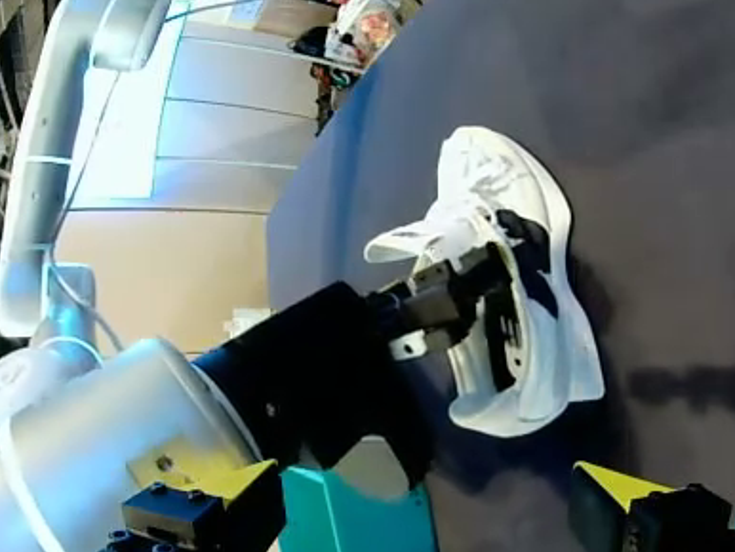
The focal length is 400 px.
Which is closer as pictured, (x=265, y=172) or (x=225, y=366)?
(x=225, y=366)

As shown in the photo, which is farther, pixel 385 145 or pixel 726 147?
pixel 385 145

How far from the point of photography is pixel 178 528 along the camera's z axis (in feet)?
0.204

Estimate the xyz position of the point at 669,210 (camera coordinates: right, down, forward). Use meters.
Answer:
(0.216, -0.055, 0.232)

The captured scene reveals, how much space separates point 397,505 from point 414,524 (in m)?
0.039

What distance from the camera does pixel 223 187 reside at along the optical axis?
2.315 m

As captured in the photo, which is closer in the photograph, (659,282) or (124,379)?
(124,379)

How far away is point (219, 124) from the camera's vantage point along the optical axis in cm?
243.5

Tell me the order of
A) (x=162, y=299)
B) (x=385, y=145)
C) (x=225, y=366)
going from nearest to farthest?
(x=225, y=366)
(x=385, y=145)
(x=162, y=299)

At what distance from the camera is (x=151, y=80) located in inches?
65.30

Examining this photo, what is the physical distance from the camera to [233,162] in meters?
2.414

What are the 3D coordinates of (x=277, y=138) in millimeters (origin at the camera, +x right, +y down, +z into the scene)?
(-642, -955, 2632)

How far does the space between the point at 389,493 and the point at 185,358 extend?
0.409 feet

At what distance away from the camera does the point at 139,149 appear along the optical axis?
1749 mm

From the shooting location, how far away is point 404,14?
2.074 m

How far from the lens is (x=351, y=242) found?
26.91 inches

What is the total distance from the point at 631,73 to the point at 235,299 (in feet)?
7.512

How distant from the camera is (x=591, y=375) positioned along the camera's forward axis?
0.890 ft

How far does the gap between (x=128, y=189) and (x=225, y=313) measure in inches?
36.01

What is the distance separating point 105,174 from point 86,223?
1.166ft

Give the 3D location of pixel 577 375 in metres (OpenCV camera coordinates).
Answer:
(0.160, 0.075, 0.271)

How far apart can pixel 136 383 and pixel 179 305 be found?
2.254 metres

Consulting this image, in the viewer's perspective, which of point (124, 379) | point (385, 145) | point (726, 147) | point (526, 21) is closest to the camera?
point (124, 379)
